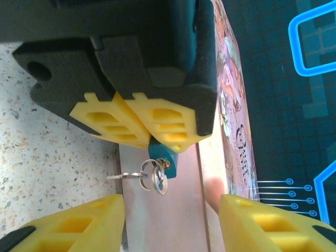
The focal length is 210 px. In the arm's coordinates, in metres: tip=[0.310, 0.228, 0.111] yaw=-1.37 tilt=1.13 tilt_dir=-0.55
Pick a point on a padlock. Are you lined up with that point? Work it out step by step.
Padlock: at (160, 153)
Spot straight below the gripper: (59, 197)
Error right in the picture ≈ -0.001 m
Error up in the picture ≈ 0.023 m
Picture right, in the arm's axes = (cos(yaw), sin(yaw)) = (cos(-1.37), sin(-1.37)) = (0.199, -0.980)
Picture up, in the arm's axes = (-sin(yaw), cos(yaw)) = (0.980, 0.199)
Move = error right × picture right + error up × picture up = -0.001 × (0.199, -0.980) + 0.023 × (0.980, 0.199) = (0.022, 0.006) m
Goal = tip + move = (0.310, 0.228) + (0.022, 0.006) = (0.332, 0.234) m
Distance to move = √(0.022² + 0.006²) = 0.023 m
Lined up (within 0.02 m)? 0.023 ≥ 0.02, so no
